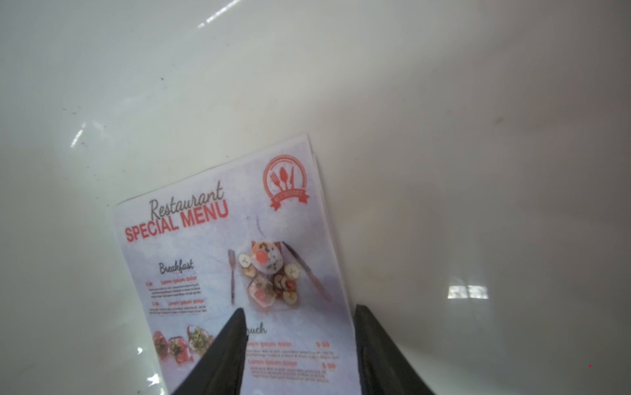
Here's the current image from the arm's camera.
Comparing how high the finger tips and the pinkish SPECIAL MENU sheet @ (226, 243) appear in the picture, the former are lower.
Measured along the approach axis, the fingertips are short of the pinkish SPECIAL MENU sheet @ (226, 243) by 1 inch.
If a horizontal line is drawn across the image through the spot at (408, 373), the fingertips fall above it.
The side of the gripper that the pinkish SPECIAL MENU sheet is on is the left.
